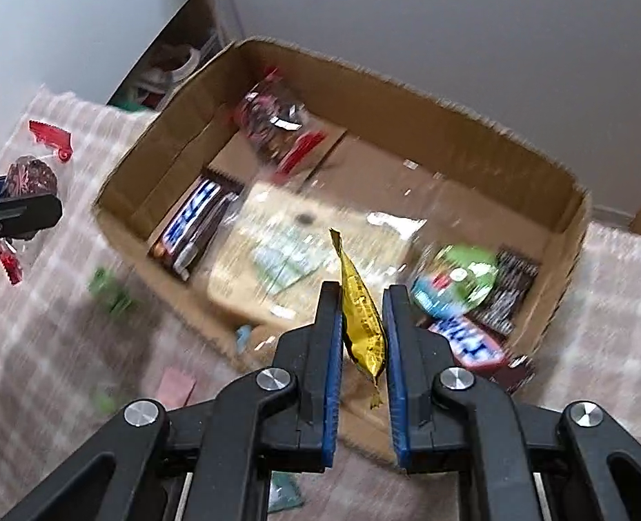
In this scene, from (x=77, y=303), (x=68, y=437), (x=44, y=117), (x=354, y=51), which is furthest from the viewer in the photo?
(x=354, y=51)

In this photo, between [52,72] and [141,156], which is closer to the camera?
[141,156]

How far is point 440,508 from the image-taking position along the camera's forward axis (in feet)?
0.673

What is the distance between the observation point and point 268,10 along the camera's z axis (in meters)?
0.700

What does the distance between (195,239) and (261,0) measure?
625mm

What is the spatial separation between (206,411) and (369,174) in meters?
0.226

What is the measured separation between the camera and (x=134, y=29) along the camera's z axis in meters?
0.563

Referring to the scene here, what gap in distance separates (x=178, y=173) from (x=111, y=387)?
0.164 m

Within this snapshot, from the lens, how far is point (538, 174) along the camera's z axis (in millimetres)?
209

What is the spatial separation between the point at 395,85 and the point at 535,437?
21.2 centimetres

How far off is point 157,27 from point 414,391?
730mm

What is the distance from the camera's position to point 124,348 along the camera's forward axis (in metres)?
0.278

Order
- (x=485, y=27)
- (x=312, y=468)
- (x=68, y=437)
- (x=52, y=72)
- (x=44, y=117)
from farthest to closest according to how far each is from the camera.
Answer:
(x=485, y=27), (x=52, y=72), (x=44, y=117), (x=68, y=437), (x=312, y=468)

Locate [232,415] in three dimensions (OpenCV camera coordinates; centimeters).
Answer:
(-1.6, 2.9, 7.3)

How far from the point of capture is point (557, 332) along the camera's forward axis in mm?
224

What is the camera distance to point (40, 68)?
1.436ft

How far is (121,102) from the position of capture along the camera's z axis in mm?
709

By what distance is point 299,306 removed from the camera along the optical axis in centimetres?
22.4

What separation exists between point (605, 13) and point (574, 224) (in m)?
0.478

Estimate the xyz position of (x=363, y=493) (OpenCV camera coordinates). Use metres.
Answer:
(0.021, 0.135, 0.218)

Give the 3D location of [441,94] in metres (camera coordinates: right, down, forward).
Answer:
(0.230, -0.313, 0.741)

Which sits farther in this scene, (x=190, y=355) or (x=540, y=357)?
(x=190, y=355)

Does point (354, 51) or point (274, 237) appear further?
point (354, 51)
